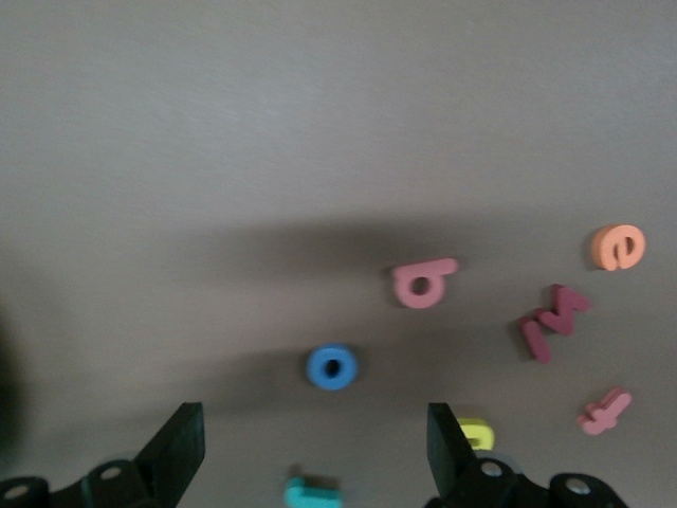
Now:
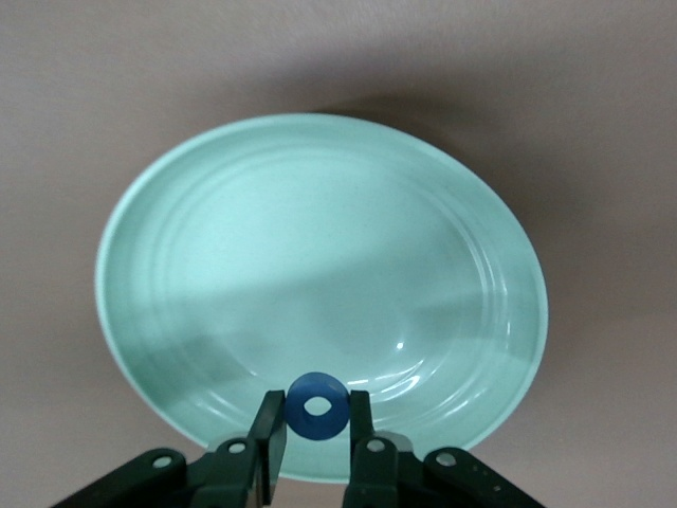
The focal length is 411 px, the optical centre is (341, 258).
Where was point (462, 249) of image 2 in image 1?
out of view
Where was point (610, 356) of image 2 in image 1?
[112, 438]
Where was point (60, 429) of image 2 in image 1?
out of view
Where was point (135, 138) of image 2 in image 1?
out of view
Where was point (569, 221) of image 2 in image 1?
[40, 308]
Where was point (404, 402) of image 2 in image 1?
out of view
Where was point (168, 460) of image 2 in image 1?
on the gripper
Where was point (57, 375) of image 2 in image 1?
out of view
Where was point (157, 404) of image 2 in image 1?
out of view
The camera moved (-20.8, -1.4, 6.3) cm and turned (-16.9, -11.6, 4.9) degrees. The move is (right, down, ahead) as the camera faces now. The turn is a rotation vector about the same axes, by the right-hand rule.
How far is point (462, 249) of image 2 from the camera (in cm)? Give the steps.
Match in image 1: out of view, so can't triangulate
Estimated depth: about 17.7 cm
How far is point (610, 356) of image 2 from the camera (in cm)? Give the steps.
Match in image 1: (112, 438)
Lens distortion: small
With the camera's turn undone = (112, 438) rotated by (16.9, 11.6, -4.9) degrees = (233, 311)
Parallax in x = 233 - 610 = -377 px
Pixels from centre = 233 - 341 = -108 px
Depth = (focal length * move right - pixels from centre * move ahead) / parallax = (411 * (-20.8) - (-108) * 6.3) / (-377) = (-8548.8 - (-680.4)) / (-377) = -7868.4 / (-377) = 20.9 cm
